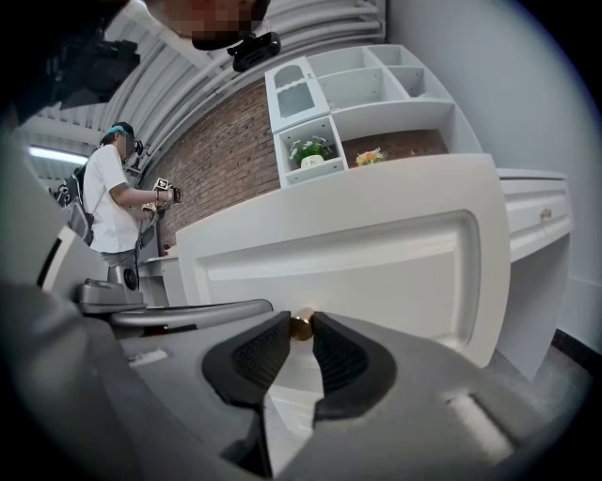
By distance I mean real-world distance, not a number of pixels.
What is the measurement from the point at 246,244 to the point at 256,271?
0.081ft

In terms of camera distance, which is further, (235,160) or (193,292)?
(235,160)

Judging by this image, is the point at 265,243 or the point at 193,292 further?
the point at 193,292

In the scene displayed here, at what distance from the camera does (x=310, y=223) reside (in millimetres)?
106

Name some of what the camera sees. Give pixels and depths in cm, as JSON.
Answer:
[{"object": "brass knob", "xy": [302, 327], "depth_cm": 9.6}]

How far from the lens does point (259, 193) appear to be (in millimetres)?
987

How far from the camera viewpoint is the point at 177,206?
1329 millimetres

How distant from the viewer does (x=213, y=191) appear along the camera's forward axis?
3.695 ft

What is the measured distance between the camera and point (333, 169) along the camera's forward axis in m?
0.584

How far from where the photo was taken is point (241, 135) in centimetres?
103.0

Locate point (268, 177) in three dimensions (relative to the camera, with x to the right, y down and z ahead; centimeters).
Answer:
(-24.5, -46.2, 96.1)

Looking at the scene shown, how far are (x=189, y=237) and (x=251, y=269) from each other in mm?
91

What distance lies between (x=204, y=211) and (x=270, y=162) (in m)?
0.782

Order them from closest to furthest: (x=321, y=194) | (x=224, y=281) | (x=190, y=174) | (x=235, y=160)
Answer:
(x=321, y=194) < (x=224, y=281) < (x=235, y=160) < (x=190, y=174)

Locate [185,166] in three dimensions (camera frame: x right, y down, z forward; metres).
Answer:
(-1.374, -0.876, 1.280)

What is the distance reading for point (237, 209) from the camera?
4.75 inches

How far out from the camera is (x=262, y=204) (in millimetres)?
115

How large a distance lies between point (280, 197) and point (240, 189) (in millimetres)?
1106
